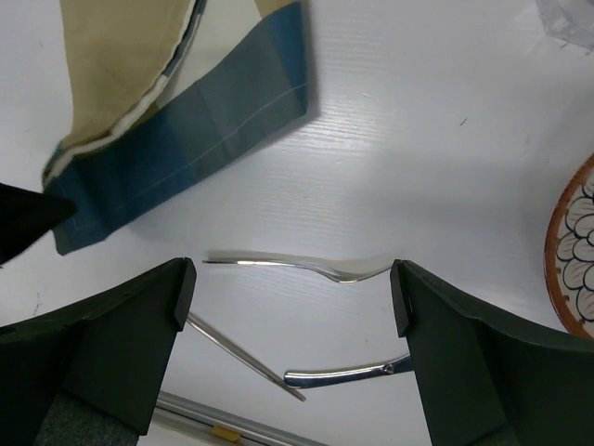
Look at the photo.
I'm aiming for the patterned plate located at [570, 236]: left or right from here?
A: left
B: right
B
